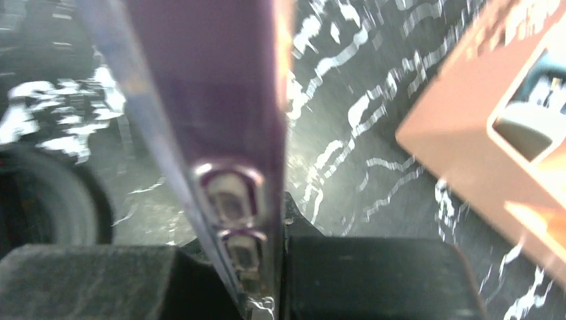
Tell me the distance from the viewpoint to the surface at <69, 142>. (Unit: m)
0.192 m
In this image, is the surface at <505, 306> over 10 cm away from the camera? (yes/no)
Yes
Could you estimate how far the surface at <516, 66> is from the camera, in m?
0.161 m
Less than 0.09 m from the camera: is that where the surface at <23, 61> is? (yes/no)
No
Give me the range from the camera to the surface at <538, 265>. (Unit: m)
0.269 m
